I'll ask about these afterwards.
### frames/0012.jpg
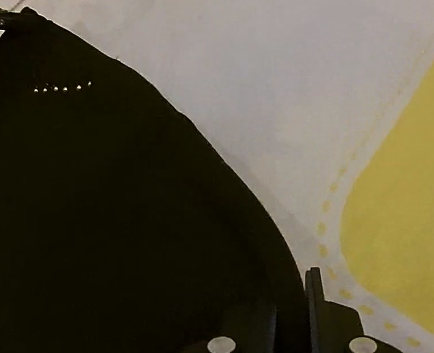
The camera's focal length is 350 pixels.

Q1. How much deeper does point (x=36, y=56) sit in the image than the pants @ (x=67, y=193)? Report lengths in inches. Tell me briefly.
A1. Seen from the camera, point (x=36, y=56) lies further off than the pants @ (x=67, y=193) by about 2.6 in.

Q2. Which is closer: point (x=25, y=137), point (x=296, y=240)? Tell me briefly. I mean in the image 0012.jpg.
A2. The nearer to the camera, of point (x=25, y=137) and point (x=296, y=240), is point (x=296, y=240).

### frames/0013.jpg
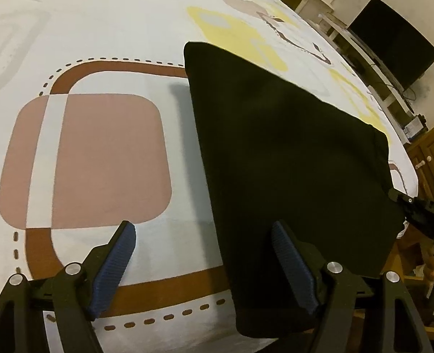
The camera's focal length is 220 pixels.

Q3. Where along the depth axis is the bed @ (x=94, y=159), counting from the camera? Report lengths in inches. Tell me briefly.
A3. The depth of the bed @ (x=94, y=159) is 5.4 in.

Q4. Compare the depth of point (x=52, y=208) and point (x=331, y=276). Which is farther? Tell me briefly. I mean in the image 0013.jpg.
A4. Looking at point (x=52, y=208) and point (x=331, y=276), the one further back is point (x=52, y=208).

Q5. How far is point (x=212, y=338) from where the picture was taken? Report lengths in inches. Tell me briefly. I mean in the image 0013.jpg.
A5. The distance between the lens and point (x=212, y=338) is 4.6 in.

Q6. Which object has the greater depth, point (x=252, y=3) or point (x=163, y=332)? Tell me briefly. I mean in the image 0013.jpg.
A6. Of point (x=252, y=3) and point (x=163, y=332), the camera is farther from point (x=252, y=3).

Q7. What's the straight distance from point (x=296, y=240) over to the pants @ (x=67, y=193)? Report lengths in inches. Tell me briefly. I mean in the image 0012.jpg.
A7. Point (x=296, y=240) and the pants @ (x=67, y=193) are 5.8 in apart.

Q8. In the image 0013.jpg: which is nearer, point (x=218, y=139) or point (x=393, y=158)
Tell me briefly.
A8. Looking at point (x=218, y=139) and point (x=393, y=158), what sits nearer the lens is point (x=218, y=139).

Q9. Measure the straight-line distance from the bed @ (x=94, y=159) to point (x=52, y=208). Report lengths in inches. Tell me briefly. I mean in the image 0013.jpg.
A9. The 3D distance between the bed @ (x=94, y=159) and point (x=52, y=208) comes to 1.8 in.

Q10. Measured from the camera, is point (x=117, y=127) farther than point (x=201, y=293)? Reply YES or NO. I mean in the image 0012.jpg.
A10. YES

